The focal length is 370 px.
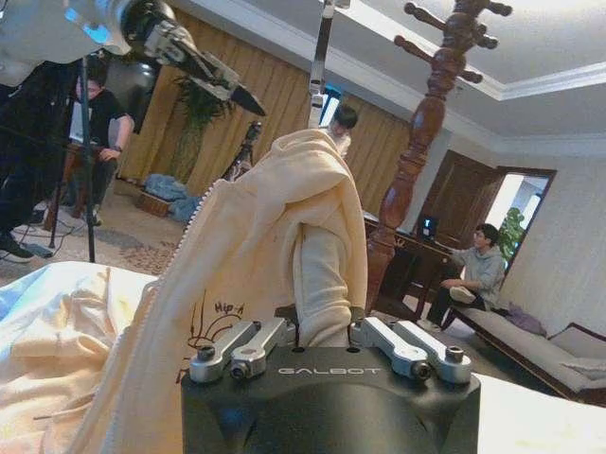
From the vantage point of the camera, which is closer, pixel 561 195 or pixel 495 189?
pixel 561 195

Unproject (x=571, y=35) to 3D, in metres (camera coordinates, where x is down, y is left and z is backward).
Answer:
(-1.392, -1.949, -2.629)

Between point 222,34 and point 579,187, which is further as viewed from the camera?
point 222,34

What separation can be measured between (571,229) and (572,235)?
3.05 inches

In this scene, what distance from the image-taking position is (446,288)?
12.089ft

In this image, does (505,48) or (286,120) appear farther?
(286,120)

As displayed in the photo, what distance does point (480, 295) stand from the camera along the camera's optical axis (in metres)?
3.656

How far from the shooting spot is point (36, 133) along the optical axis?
161.2 cm

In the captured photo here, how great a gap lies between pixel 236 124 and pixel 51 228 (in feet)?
9.831

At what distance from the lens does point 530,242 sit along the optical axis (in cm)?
416.3

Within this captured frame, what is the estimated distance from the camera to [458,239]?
5.079 m

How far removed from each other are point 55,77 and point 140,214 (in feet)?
7.468

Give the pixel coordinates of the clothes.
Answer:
[249, 284]

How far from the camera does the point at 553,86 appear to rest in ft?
10.533

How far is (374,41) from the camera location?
11.769 feet

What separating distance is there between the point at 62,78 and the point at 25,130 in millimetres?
282

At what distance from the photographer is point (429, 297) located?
13.119ft

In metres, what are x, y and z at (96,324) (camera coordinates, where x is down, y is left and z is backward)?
(0.132, 0.281, -0.510)
